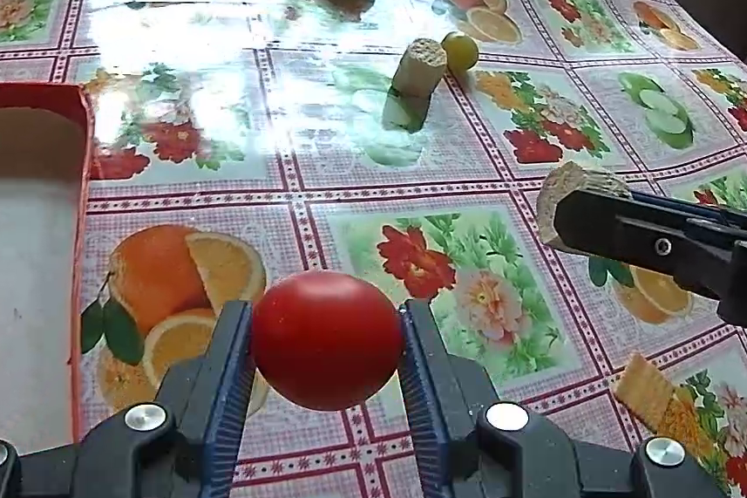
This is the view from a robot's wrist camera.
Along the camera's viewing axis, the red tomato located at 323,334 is 103 mm out.
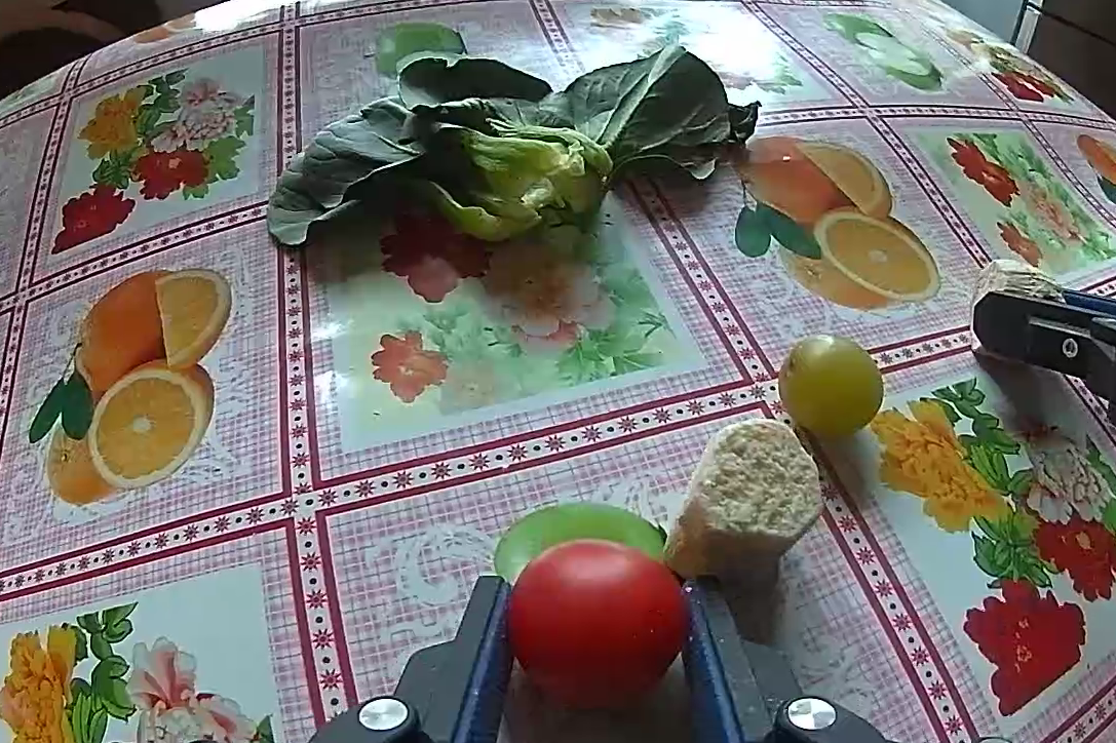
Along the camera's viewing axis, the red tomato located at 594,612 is 103 mm out.
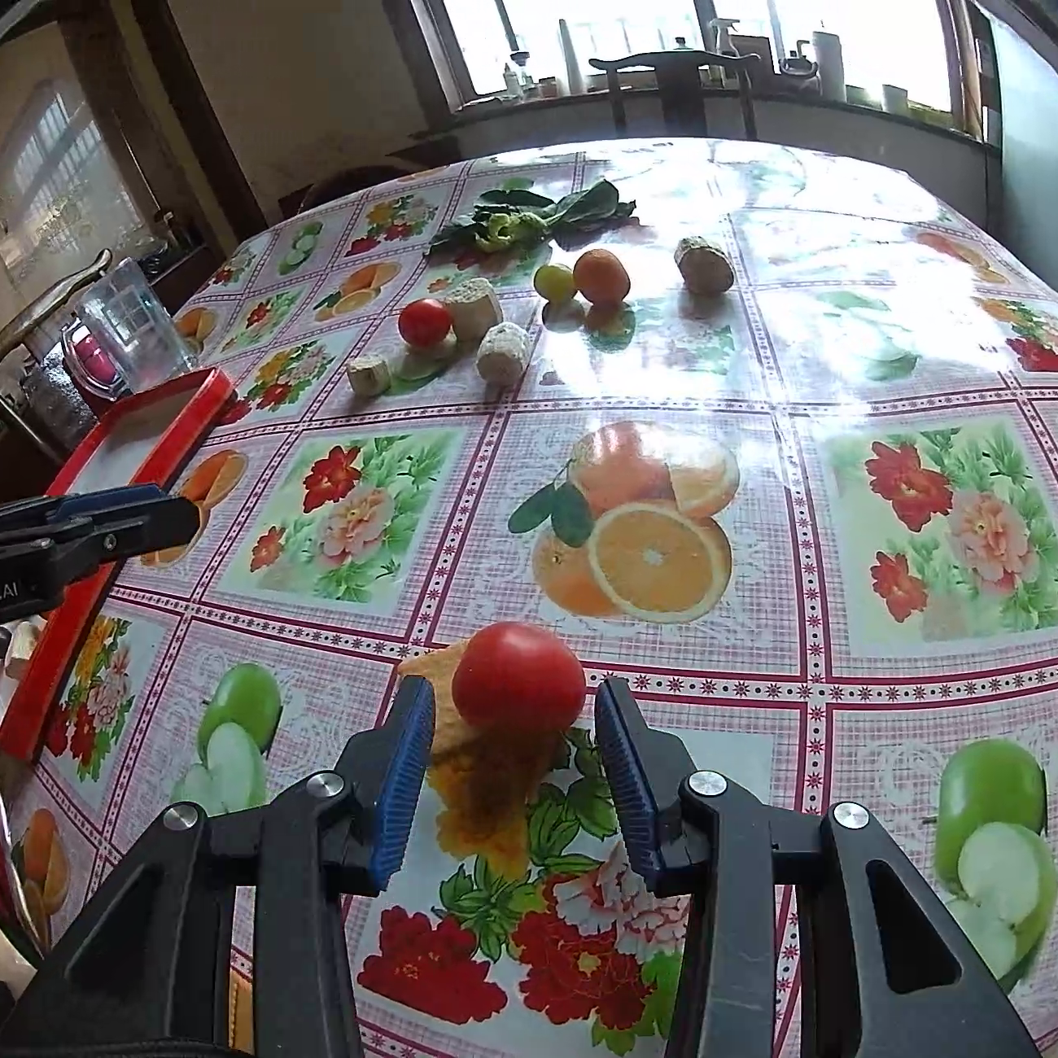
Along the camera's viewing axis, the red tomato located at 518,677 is 115 mm out.
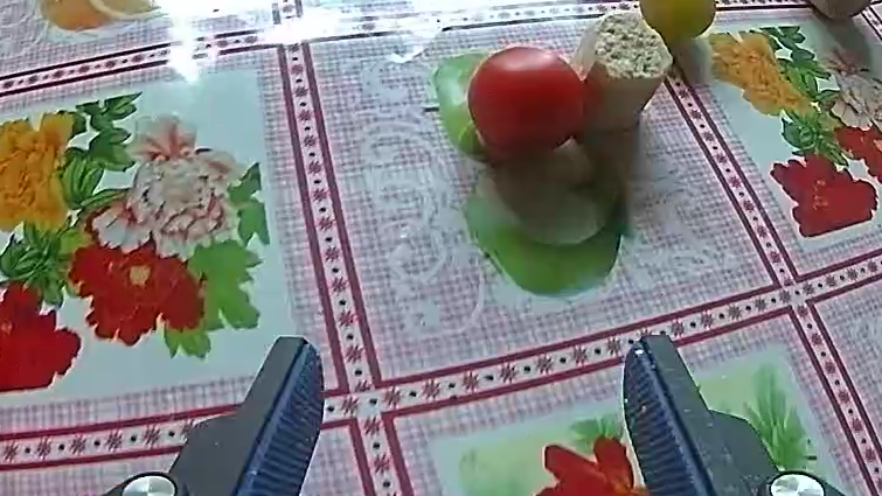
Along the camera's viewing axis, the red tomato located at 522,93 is 194 mm out.
